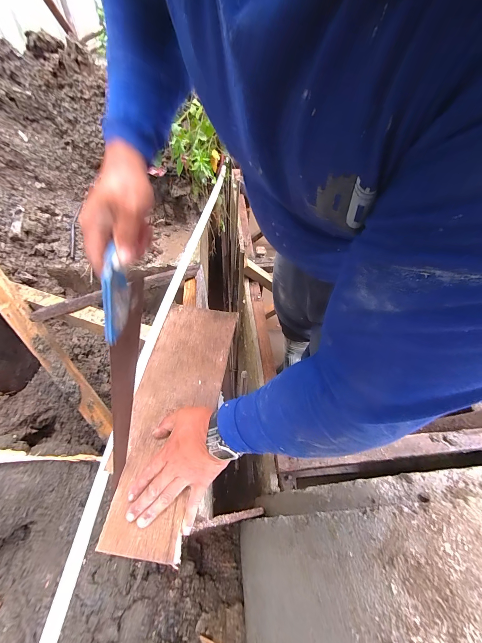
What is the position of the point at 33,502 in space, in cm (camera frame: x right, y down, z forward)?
(-41.7, 36.4, 51.9)

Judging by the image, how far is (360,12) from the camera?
0.310 ft

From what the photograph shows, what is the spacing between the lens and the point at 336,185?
149 millimetres

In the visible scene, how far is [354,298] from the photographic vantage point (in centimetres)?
16.3

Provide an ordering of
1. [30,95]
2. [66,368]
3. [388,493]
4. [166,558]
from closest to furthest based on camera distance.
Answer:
1. [166,558]
2. [388,493]
3. [66,368]
4. [30,95]

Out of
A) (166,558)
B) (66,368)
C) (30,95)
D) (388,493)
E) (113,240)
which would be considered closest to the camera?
(113,240)

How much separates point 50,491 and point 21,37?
6.744 feet

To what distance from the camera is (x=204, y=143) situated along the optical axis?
2.450 ft

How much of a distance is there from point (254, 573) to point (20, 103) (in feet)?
4.433

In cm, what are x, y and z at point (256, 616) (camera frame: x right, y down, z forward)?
(3.0, 55.7, 48.8)

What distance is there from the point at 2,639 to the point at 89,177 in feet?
3.720

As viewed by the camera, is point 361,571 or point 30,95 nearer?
point 361,571

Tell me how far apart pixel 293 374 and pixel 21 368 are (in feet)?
2.527

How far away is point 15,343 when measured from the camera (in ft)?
2.179

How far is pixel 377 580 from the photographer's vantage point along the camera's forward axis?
0.370 m

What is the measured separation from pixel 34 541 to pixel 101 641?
0.240 meters

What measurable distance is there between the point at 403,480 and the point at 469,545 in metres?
0.107

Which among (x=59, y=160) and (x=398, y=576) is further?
(x=59, y=160)

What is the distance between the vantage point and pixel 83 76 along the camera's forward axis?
754mm

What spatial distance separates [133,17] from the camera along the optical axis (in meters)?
0.273

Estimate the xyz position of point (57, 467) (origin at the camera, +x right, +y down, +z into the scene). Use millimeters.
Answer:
(-394, 313, 555)

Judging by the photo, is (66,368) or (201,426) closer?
(201,426)

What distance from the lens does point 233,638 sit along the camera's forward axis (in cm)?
58.1
